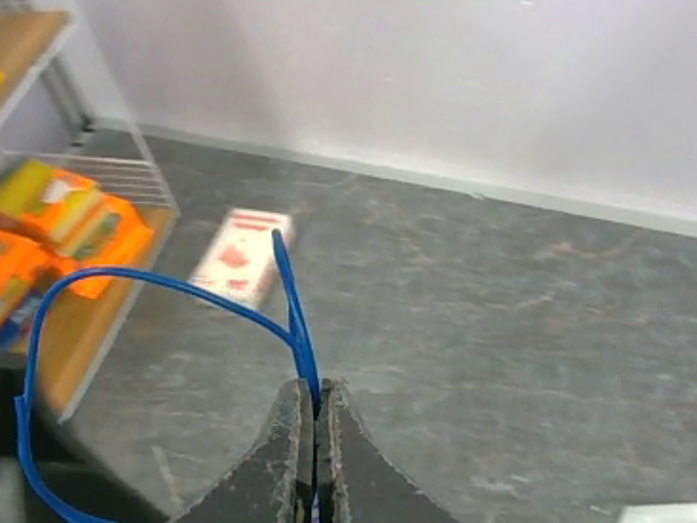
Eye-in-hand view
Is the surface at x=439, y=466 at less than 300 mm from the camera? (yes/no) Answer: No.
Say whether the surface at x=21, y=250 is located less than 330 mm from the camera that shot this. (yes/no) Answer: No.
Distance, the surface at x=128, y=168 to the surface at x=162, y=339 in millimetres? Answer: 255
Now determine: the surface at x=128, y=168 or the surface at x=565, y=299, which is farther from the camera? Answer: surface at x=128, y=168
